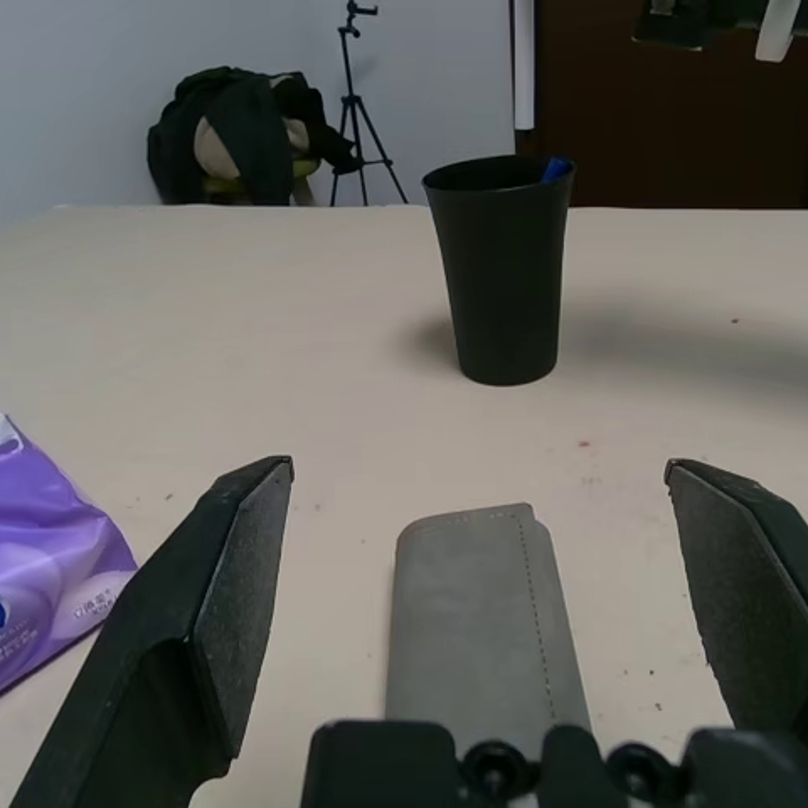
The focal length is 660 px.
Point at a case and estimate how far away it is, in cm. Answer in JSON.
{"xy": [482, 623], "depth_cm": 20.4}
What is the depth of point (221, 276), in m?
0.625
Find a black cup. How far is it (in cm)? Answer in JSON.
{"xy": [504, 270], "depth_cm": 34.1}
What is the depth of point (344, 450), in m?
0.349
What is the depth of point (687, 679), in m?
0.211
